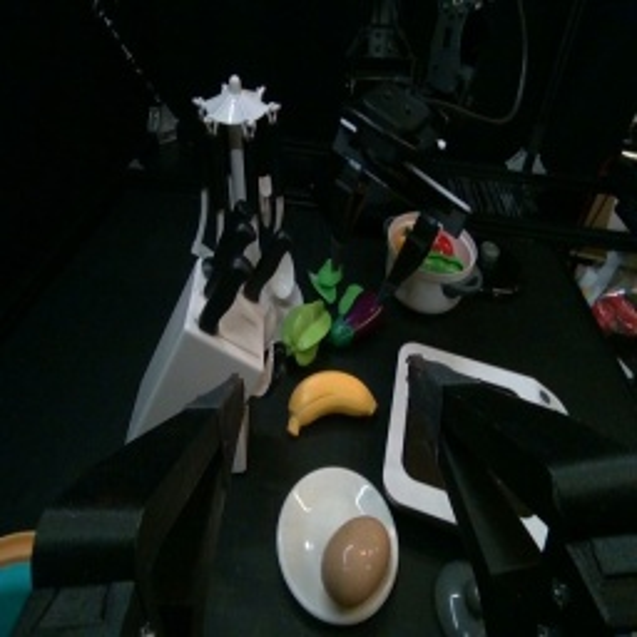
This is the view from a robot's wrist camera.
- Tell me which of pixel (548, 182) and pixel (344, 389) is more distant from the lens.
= pixel (548, 182)
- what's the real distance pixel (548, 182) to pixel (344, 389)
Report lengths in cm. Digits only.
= 66.4
